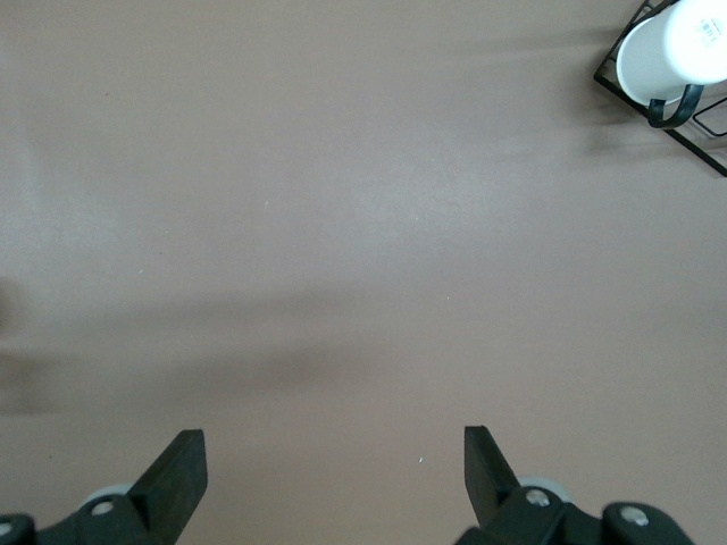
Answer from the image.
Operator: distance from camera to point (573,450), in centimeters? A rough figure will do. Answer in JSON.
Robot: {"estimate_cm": 59}
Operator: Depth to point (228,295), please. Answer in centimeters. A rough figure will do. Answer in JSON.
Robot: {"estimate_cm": 57}
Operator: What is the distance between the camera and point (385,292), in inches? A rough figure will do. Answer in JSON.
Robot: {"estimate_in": 23}
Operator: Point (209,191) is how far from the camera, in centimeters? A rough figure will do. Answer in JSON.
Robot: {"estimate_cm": 56}
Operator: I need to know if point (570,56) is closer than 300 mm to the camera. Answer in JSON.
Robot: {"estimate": false}
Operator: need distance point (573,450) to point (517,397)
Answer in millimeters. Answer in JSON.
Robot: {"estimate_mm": 109}
